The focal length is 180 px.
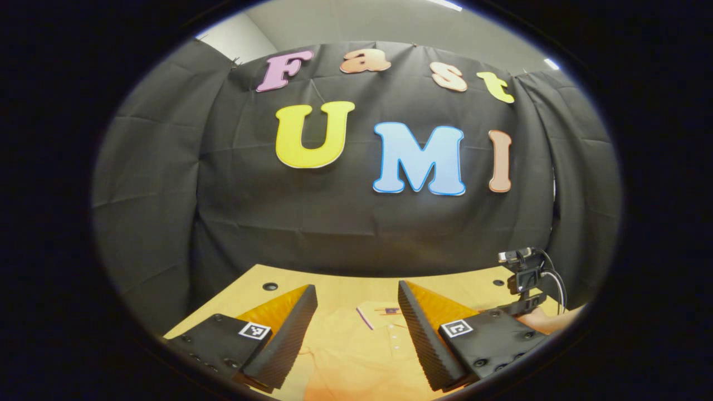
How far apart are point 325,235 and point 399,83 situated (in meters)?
0.851

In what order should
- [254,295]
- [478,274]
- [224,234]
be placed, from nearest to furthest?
[254,295] → [478,274] → [224,234]

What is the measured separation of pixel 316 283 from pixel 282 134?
2.388 feet

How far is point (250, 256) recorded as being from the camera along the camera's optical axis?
74.4cm

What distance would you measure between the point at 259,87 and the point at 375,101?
68.8cm

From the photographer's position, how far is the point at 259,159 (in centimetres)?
70.2

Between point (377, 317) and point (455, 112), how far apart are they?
962 mm

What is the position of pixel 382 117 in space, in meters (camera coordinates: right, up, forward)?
(0.110, 0.415, 0.652)

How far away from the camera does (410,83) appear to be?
620 millimetres

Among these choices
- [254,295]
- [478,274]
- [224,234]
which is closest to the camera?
[254,295]

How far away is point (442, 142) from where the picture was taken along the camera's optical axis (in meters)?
0.627

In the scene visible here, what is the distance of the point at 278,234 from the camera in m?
0.722

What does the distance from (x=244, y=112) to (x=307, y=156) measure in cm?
52.8

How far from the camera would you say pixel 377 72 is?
2.072 feet

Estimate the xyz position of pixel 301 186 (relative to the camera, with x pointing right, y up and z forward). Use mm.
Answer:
(-221, 85, 698)

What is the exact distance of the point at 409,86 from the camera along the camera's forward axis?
62.2 centimetres

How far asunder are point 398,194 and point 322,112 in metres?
0.519

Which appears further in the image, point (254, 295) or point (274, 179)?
point (274, 179)

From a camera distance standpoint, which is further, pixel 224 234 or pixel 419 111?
pixel 224 234

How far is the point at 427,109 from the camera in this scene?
0.628 m

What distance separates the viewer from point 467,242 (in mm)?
657

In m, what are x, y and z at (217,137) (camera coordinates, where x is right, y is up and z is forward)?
(-0.791, 0.440, 0.714)

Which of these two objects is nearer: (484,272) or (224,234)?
(484,272)
